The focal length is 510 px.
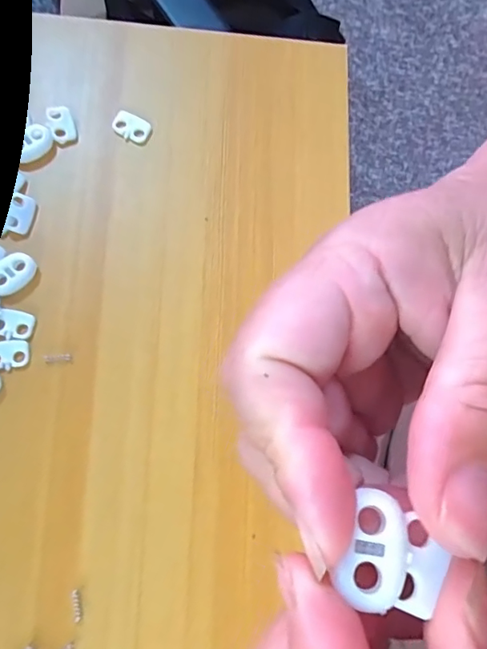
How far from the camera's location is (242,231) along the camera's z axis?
0.820 ft

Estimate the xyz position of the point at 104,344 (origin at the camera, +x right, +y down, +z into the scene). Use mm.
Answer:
(-63, 9, 230)

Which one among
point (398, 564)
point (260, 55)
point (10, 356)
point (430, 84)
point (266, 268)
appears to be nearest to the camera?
point (398, 564)

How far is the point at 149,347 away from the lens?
232 mm

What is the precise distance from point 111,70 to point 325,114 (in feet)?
0.38

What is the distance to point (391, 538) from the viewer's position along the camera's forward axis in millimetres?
98

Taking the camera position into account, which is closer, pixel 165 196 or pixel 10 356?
pixel 10 356

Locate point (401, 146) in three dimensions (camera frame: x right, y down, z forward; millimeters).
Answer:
(283, -318, 903)

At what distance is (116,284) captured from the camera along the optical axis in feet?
0.77

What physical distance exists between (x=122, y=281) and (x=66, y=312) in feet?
0.10

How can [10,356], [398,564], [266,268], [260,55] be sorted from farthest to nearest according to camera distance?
[260,55] > [266,268] > [10,356] > [398,564]

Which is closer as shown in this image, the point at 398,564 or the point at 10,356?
the point at 398,564

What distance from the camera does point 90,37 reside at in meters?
0.27

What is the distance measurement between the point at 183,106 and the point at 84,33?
0.221 ft

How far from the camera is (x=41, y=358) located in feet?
0.74

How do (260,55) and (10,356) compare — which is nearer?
(10,356)

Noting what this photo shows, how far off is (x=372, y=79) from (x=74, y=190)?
84.9 cm

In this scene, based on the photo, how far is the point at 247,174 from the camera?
257 millimetres

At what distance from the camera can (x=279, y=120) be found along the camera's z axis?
0.27m

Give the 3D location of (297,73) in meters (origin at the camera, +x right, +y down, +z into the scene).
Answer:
(0.029, -0.136, 0.273)

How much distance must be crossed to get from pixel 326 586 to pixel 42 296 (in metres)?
0.19

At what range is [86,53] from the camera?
265 mm
